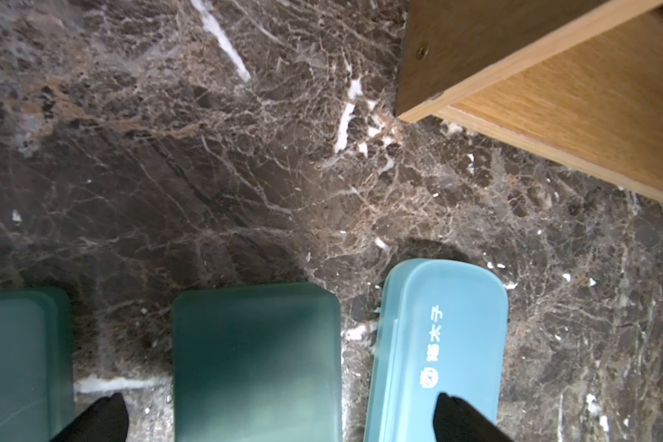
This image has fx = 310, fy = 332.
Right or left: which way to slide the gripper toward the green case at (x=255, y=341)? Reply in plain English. left
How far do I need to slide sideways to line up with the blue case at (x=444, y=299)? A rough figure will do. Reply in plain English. About 8 centimeters right, I think.
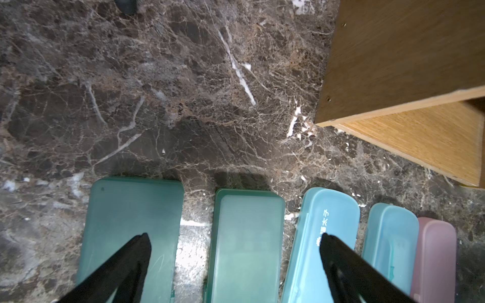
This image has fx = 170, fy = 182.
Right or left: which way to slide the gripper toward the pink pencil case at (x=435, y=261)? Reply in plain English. right
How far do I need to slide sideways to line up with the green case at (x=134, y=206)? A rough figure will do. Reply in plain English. About 8 centimeters left, I think.
